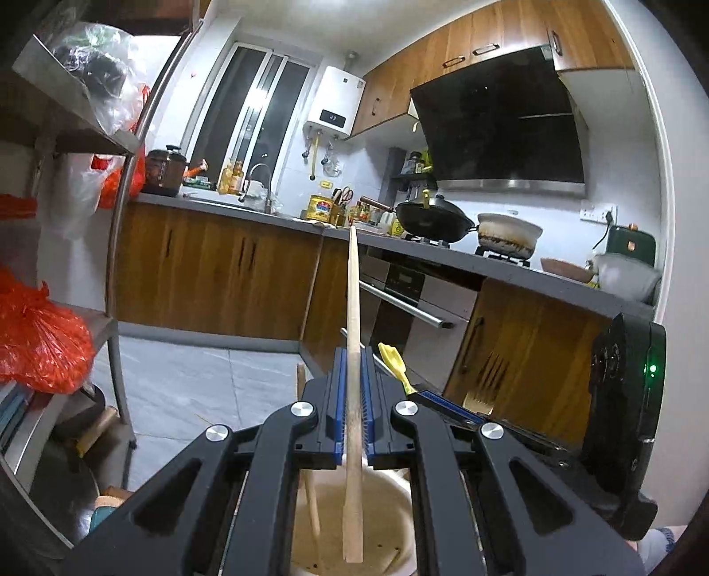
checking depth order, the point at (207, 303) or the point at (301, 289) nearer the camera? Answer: the point at (207, 303)
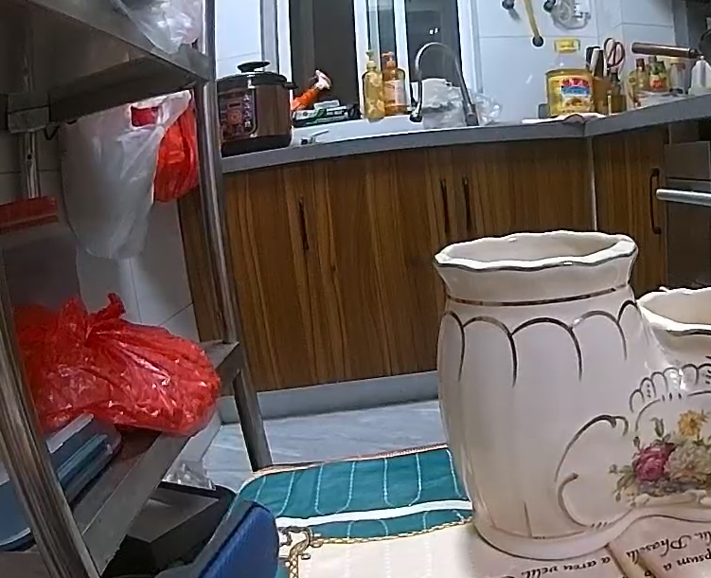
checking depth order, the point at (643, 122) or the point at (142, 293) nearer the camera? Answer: the point at (643, 122)
